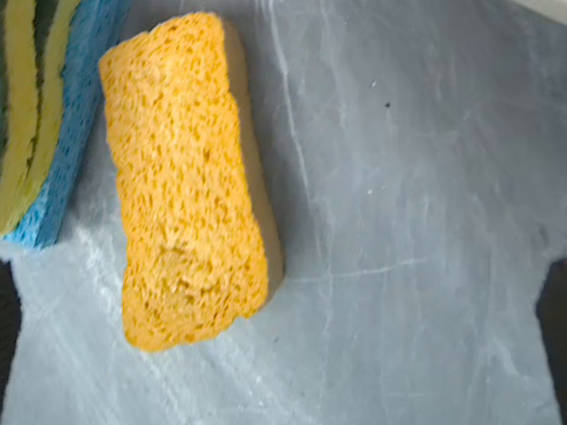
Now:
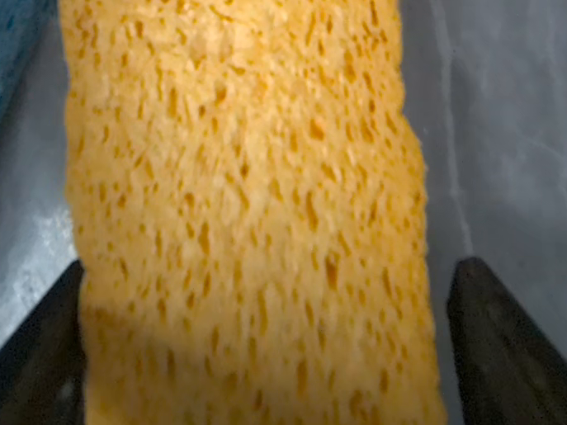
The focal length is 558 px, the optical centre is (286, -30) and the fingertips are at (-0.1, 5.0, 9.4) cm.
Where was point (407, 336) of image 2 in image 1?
[235, 175]
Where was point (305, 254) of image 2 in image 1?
[196, 150]
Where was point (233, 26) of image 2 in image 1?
[164, 68]
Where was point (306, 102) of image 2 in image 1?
[192, 92]
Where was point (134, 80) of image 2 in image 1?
[129, 94]
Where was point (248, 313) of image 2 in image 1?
[176, 174]
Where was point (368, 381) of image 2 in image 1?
[221, 193]
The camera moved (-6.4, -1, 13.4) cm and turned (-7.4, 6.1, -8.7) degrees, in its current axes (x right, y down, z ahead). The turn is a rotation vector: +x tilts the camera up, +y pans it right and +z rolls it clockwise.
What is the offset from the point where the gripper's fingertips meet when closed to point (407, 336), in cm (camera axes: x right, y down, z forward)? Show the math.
In image 1: (235, 175)
Lens distortion: small
Corrected for the turn = (235, 175) rotated by (7.4, -6.1, 8.7) degrees = (153, 85)
Parallax in x = 153 - 407 = -254 px
Pixels from centre = 153 - 286 = -133 px
Depth = (focal length × move right - pixels from centre × move ahead) / parallax = (558 × (-6.4) - (-133) × 13.4) / (-254) = (-3571.2 - (-1782.2)) / (-254) = -1789 / (-254) = 7.0 cm
Right of the camera ≈ 1.5 cm
Down from the camera ≈ 4.3 cm
From the fingertips = (right, down, depth) - fingertips = (1.5, 4.3, 7.0) - (-0.1, 5.0, 9.4) = (1.6, -0.7, -2.4) cm
Would the fingertips close on that exact spot? maybe
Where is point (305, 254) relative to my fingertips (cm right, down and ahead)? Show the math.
In image 1: (196, 150)
Lens distortion: small
Corrected for the turn = (196, 150) rotated by (7.4, -6.1, 8.7) degrees = (117, 57)
Parallax in y = 57 - 254 = -197 px
Pixels from centre = 57 - (-30) = 87 px
Depth = (focal length × move down - pixels from centre × move ahead) / parallax = (558 × (-1) - 87 × 13.4) / (-197) = (-558 - 1165.8) / (-197) = -1723.8 / (-197) = 8.8 cm
Right of the camera ≈ 0.3 cm
Down from the camera ≈ 4.2 cm
From the fingertips = (right, down, depth) - fingertips = (0.3, 4.2, 8.8) - (-0.1, 5.0, 9.4) = (0.4, -0.8, -0.6) cm
Would the fingertips close on that exact spot? maybe
